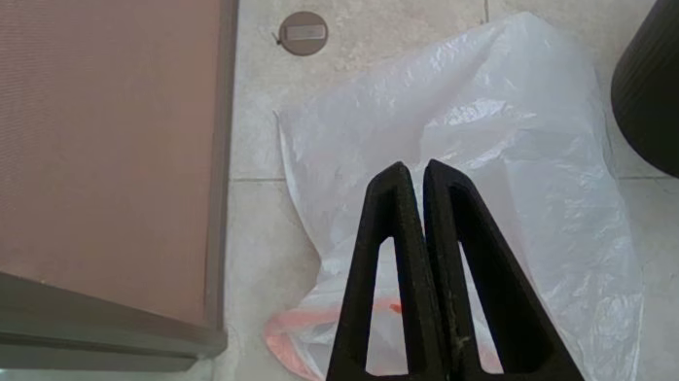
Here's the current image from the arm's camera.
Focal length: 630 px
From where the picture was taken, the spot at [173, 111] is about 21.4 inches away.
Along the camera's viewing axis, the spot at [278, 322] is 23.6 inches out.
Of the spot at [299, 321] and the spot at [76, 316], the more distant from the viewpoint is the spot at [299, 321].
The spot at [347, 15] is at a depth of 31.2 inches.
Comparing the spot at [36, 340] with the spot at [3, 323], the object at greater depth is the spot at [36, 340].
A straight line from the spot at [299, 321] to the spot at [347, 15] would be 15.5 inches long.
The 3D distance between the spot at [36, 340] and the spot at [278, 322] comes to 11.5 inches.
